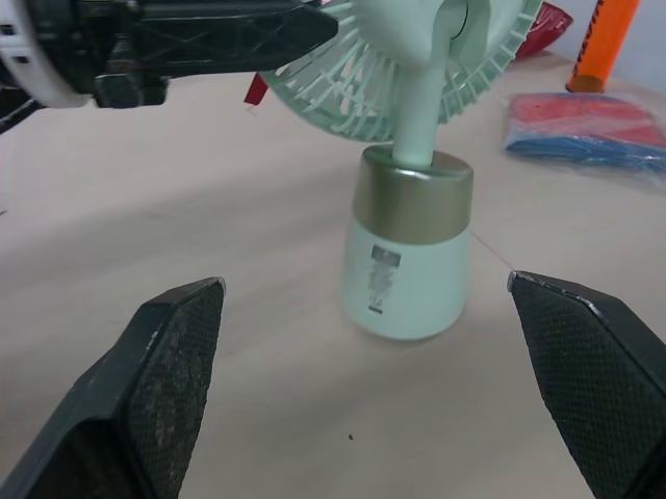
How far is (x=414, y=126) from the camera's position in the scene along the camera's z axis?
189mm

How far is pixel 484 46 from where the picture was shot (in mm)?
167

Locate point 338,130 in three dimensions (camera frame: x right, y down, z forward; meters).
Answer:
(0.002, -0.060, 0.199)

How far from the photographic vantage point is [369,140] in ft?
0.678

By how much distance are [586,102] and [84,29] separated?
0.472 meters

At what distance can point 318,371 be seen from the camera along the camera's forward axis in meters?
0.248

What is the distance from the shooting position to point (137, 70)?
15.0 cm

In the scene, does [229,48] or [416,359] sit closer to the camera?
[229,48]

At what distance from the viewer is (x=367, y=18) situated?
0.154m

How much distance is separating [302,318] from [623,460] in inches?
8.83

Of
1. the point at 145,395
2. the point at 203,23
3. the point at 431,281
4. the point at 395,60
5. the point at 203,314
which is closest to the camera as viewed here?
the point at 145,395

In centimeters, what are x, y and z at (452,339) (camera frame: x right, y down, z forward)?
(7.5, 5.5, 25.9)

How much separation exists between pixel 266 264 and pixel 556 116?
33.0cm

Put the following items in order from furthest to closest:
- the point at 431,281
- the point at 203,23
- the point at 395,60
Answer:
1. the point at 431,281
2. the point at 395,60
3. the point at 203,23

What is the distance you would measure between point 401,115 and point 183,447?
16.4 cm

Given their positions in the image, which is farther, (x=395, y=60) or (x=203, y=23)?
(x=395, y=60)

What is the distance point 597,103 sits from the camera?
432 mm

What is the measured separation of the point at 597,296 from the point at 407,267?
0.466 ft

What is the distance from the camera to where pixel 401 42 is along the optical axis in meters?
0.157

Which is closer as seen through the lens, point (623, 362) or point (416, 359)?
point (623, 362)

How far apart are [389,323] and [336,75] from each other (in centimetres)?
13.4

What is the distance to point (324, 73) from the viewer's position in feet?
0.574

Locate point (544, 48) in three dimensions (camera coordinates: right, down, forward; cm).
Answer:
(33.8, -32.8, 64.7)
